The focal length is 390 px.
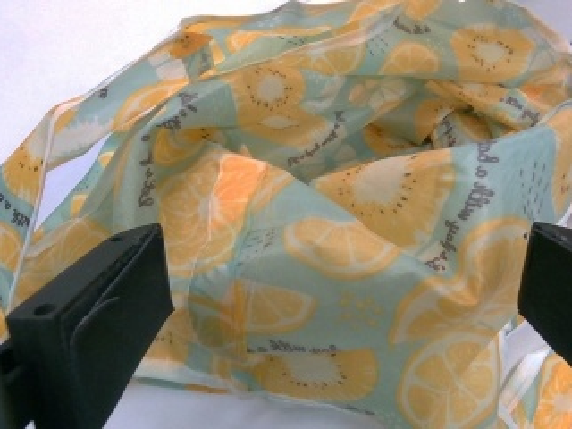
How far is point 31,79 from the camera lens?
0.828ft

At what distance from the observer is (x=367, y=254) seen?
3.51 inches

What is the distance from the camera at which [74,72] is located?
10.17 inches

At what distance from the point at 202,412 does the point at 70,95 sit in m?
0.204

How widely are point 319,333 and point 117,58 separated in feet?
0.814

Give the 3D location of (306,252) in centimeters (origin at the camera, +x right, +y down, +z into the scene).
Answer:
(0.5, 0.9, 9.3)

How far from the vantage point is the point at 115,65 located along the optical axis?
0.264m

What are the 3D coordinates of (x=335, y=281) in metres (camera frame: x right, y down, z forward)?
(0.012, 0.016, 0.091)

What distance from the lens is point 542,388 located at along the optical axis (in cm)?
18.2

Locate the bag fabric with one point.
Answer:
(345, 224)

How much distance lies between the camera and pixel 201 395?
184 millimetres

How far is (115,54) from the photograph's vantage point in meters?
0.269

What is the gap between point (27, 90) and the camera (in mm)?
248

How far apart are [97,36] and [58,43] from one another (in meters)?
0.025

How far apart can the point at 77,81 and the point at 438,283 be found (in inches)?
10.11
